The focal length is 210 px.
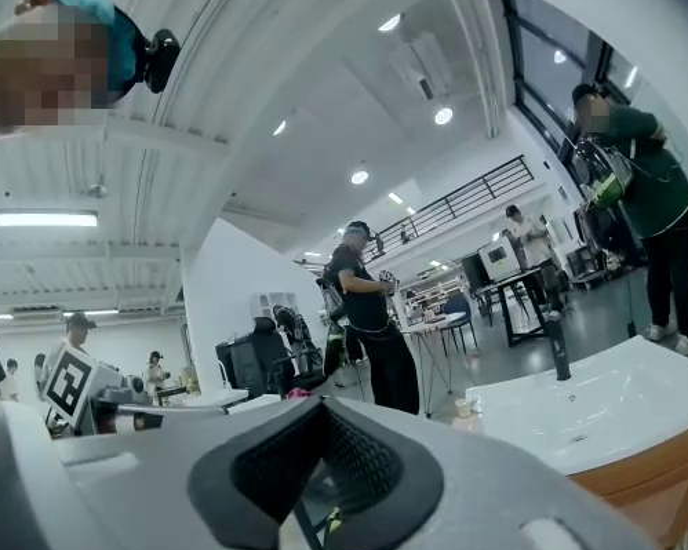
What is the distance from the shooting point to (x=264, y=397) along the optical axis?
4.094 feet

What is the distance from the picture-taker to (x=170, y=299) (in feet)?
11.024

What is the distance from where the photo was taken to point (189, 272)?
2.265 meters

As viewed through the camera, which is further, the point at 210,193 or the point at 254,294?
the point at 254,294

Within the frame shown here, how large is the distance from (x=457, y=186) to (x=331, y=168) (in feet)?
12.236

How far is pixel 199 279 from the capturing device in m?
2.338

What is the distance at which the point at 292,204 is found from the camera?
22.937 ft

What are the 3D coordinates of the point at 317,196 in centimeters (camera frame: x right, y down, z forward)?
(-87.0, -272.8, 699.7)

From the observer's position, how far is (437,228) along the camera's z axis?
573.6cm

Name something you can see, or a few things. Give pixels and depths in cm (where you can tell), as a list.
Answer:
- counter (599,405)
- bottle (463,408): 36.1 cm

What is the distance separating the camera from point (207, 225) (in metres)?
2.050

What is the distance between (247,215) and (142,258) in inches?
189.29

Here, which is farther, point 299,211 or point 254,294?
point 299,211

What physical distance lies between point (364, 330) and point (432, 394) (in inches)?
39.97

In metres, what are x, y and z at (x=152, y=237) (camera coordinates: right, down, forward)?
(-2.478, -0.557, 2.084)

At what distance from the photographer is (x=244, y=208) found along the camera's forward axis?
20.699ft

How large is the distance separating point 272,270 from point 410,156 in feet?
17.937
